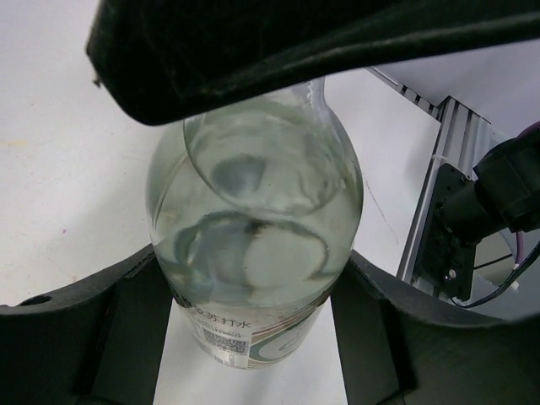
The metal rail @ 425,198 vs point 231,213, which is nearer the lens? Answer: point 231,213
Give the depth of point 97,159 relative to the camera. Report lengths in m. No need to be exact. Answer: approximately 0.30 meters
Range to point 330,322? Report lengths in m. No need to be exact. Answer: approximately 0.30 meters
